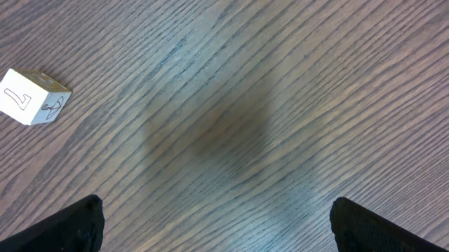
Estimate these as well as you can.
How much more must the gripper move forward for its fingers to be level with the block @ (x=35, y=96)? Approximately 0.082 m
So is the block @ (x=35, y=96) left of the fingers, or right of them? Left
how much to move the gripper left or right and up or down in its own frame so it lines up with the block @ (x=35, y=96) 0.134 m left, 0.023 m up
